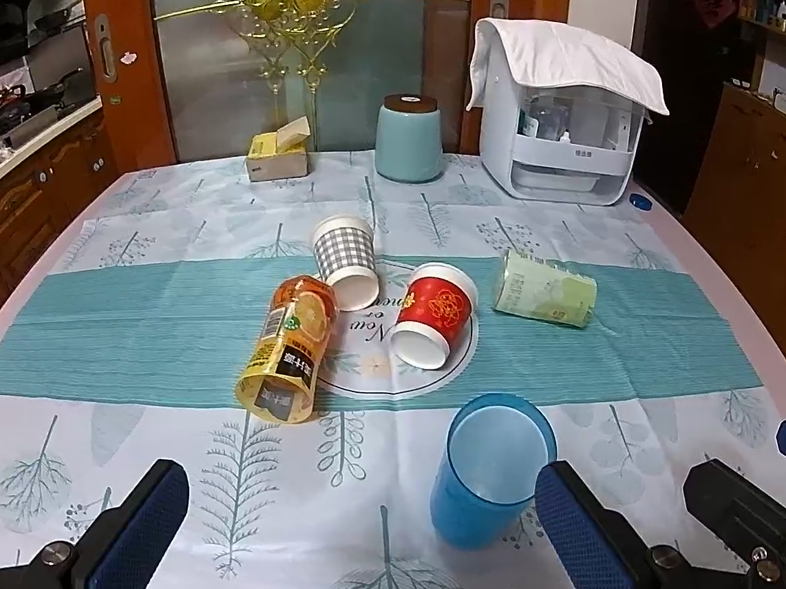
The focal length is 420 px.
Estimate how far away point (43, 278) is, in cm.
50.3
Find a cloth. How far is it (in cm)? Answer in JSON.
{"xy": [575, 63], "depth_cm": 44.3}
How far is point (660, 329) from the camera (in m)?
0.418
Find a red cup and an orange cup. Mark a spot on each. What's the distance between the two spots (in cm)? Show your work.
Red cup: pixel (432, 314), depth ~ 35.4 cm
Orange cup: pixel (288, 347), depth ~ 32.4 cm
Difference in the image plane ~ 12.0 cm
Depth difference = 35.4 - 32.4 = 3.0 cm
Total distance = sqrt(difference in the image plane**2 + depth difference**2) = sqrt(12.0**2 + 3.0**2) = 12.4 cm
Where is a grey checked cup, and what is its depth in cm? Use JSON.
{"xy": [346, 261], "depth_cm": 40.8}
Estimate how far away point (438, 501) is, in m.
0.252
